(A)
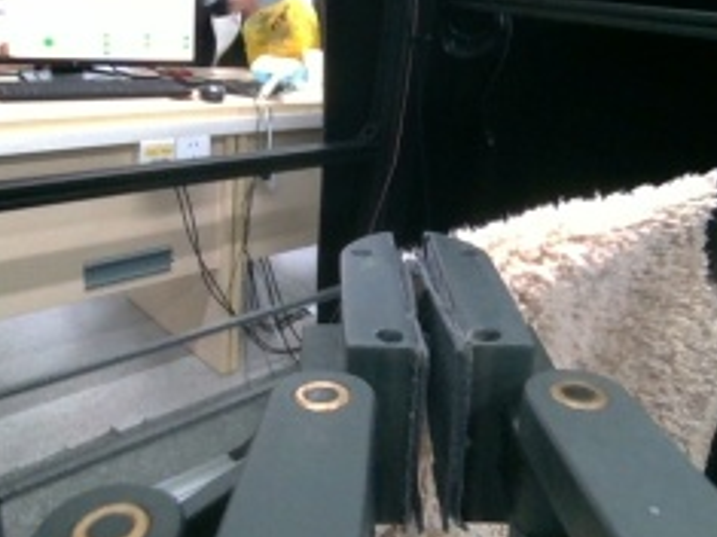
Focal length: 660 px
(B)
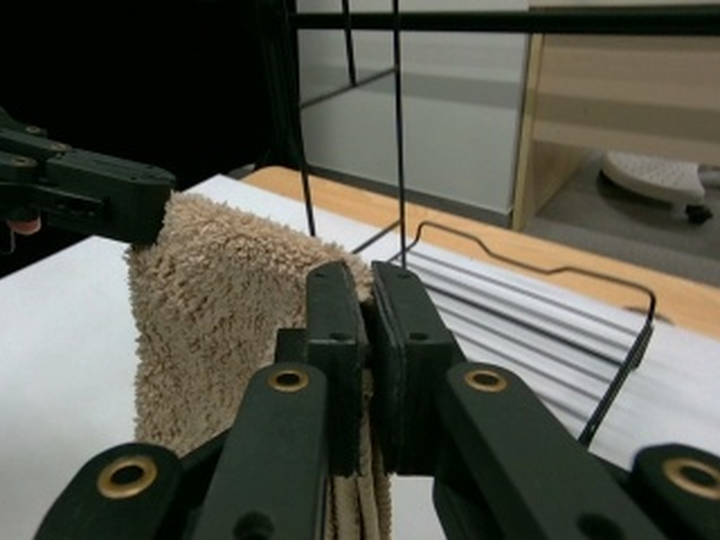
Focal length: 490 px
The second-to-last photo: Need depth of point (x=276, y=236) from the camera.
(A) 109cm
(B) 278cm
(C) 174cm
(C) 174cm
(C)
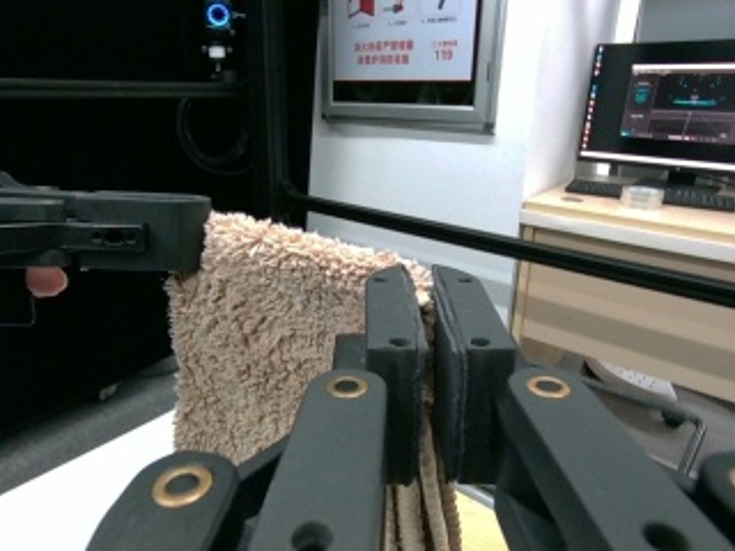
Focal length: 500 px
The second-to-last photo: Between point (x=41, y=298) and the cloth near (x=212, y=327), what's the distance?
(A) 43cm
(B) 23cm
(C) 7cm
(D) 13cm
(A) 43cm
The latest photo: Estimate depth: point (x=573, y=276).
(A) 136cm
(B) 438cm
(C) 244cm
(A) 136cm
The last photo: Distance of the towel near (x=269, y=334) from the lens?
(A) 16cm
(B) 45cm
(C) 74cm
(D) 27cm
(A) 16cm
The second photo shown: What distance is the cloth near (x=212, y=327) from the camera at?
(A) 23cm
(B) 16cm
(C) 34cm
(B) 16cm
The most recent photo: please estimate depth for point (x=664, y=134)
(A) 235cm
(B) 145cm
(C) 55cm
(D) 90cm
(B) 145cm
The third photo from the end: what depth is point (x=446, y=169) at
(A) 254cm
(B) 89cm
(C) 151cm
(C) 151cm
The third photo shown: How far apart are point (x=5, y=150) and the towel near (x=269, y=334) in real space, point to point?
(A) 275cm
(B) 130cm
(B) 130cm
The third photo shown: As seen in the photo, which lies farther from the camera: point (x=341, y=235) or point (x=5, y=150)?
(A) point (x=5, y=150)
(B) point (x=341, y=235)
(B) point (x=341, y=235)
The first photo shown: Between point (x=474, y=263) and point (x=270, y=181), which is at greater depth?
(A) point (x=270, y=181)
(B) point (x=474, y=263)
(A) point (x=270, y=181)
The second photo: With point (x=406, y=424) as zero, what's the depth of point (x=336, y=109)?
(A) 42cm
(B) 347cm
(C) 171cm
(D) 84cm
(C) 171cm
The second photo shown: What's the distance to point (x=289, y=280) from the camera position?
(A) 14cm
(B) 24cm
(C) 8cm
(A) 14cm
